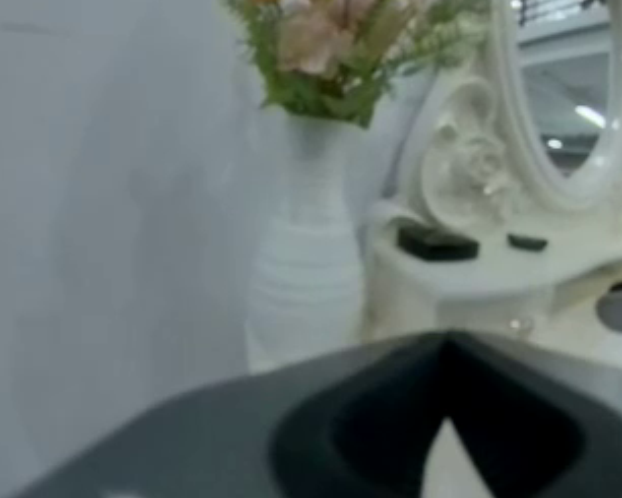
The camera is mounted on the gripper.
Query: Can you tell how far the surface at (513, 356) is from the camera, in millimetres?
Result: It's about 78 millimetres away.
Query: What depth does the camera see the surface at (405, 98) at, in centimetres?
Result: It's roughly 31.2 centimetres from the lens.
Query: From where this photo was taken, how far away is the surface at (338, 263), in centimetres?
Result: Somewhere near 24.6 centimetres.
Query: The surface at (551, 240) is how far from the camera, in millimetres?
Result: The camera is 359 millimetres from the surface at (551, 240).
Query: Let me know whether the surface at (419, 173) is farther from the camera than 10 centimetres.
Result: yep
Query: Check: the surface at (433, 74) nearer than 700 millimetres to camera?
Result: yep
